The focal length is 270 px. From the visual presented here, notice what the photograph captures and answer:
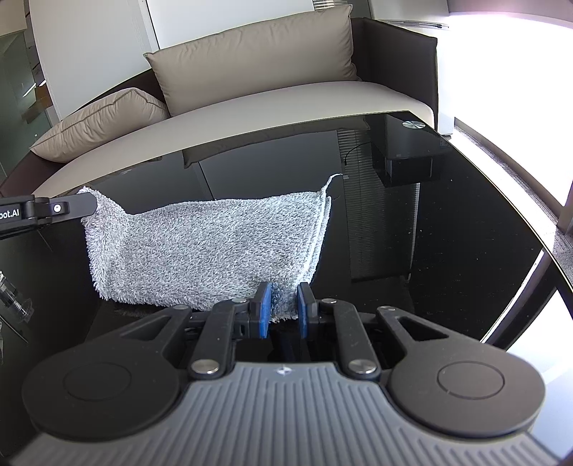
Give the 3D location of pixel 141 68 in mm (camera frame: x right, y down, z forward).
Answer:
(-866, -962, 1222)

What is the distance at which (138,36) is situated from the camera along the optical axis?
3.564 feet

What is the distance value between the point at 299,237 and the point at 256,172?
0.151m

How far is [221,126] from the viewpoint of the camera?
2.225ft

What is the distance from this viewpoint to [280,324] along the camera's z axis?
0.146 metres

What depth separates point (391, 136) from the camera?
34.8cm

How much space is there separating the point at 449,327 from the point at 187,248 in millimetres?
213

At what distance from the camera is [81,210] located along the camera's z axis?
143mm

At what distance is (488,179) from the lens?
0.229 m

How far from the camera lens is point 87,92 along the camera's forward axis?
1263 mm

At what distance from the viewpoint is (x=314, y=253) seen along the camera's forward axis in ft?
0.649

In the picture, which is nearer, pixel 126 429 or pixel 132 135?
pixel 126 429

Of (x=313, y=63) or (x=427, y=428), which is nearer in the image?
(x=427, y=428)

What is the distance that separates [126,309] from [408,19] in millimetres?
1529

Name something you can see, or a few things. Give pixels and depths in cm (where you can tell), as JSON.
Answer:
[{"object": "fluffy grey rectangular towel", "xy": [204, 247], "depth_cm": 22.3}, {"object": "glossy black glass table", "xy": [448, 229]}]

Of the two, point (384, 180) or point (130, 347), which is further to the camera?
point (384, 180)

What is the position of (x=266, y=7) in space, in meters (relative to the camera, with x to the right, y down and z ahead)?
(-0.095, -1.155, 1.035)

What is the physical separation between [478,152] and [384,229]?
4.644 feet
